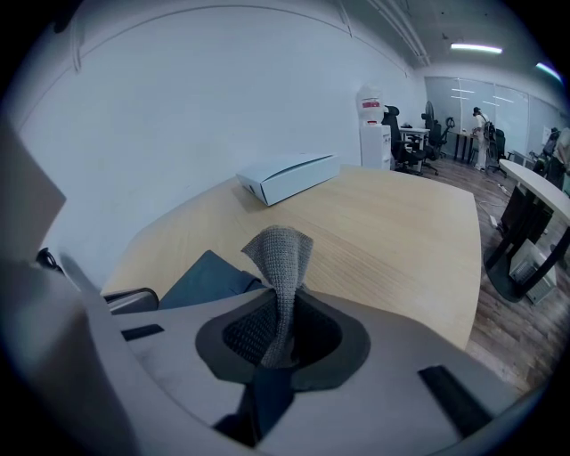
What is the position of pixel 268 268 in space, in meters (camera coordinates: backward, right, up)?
(-0.105, -0.013, -0.036)

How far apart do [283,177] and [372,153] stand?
171.6 centimetres

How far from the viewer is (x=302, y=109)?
3.067 feet

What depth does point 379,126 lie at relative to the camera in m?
1.15

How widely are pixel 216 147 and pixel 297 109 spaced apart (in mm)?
721

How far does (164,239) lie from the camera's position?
14.67 inches

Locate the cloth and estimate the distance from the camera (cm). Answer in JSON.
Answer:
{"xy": [282, 255], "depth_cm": 10.6}

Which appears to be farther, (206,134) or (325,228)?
(206,134)

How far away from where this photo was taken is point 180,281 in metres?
0.16

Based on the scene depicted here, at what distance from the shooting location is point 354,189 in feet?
0.95

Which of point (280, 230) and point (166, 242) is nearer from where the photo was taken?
point (280, 230)

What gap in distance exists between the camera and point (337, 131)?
119.3cm

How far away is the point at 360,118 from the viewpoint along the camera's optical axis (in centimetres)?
126.9

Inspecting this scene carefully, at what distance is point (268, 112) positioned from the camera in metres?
0.83

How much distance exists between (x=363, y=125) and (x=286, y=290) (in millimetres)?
1982

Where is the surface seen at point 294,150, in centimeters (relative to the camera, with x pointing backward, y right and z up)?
(-105.2, 7.8, 61.7)

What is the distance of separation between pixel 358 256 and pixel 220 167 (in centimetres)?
94.3

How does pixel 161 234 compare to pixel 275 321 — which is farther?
pixel 161 234
